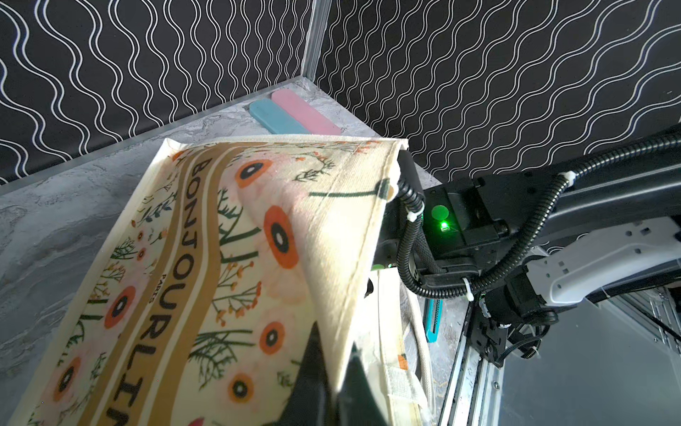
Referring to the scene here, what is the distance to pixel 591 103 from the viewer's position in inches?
18.11

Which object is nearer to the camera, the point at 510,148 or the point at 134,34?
the point at 134,34

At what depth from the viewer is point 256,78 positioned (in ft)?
2.201

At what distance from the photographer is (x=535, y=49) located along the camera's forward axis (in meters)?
0.474

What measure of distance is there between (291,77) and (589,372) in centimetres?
99.6

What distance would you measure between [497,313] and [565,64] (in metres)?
0.466

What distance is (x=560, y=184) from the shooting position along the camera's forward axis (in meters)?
0.158

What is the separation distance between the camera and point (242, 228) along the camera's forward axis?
14.2 centimetres

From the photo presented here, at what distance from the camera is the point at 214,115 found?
1.855 feet

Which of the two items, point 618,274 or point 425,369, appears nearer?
point 618,274

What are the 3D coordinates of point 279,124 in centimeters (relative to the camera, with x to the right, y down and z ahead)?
(-14.1, -18.1, 60.4)

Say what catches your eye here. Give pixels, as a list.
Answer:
- green lamp [444, 226]

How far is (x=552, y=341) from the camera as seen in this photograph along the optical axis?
46.9 centimetres

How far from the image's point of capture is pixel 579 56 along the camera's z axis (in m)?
0.442

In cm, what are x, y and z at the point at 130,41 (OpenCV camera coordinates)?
(-34.8, -25.3, 40.2)

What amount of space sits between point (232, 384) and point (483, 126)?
0.687 meters

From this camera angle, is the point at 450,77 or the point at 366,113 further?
the point at 366,113

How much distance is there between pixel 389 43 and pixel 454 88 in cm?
20.6
